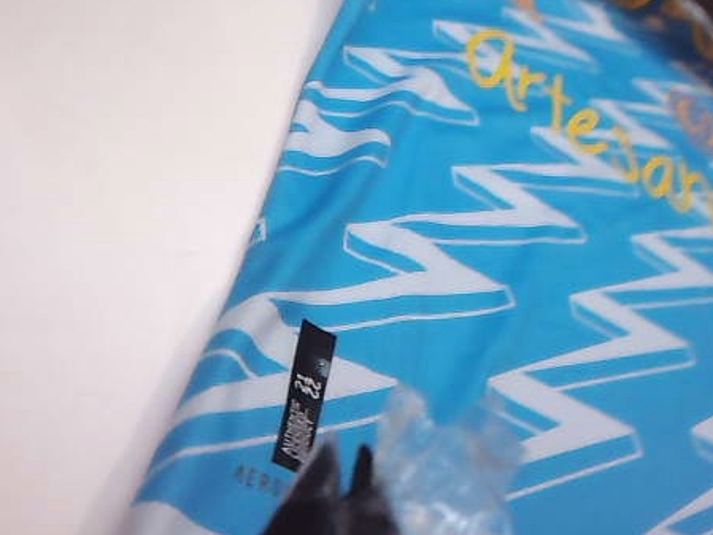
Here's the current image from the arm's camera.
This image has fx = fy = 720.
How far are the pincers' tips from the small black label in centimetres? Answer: ~16.1 cm
